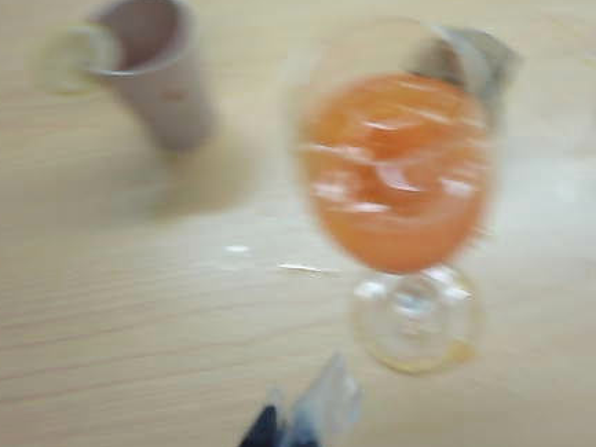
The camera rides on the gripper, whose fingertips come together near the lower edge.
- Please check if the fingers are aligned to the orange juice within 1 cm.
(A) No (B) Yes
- (A)
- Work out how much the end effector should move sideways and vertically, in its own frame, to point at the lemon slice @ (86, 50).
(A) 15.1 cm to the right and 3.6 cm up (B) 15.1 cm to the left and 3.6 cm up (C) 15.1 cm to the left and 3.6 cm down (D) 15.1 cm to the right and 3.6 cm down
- (C)
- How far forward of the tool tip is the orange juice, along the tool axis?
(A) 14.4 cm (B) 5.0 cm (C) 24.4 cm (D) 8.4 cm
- (A)
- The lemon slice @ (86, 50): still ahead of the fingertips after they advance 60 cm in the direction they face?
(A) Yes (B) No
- (B)
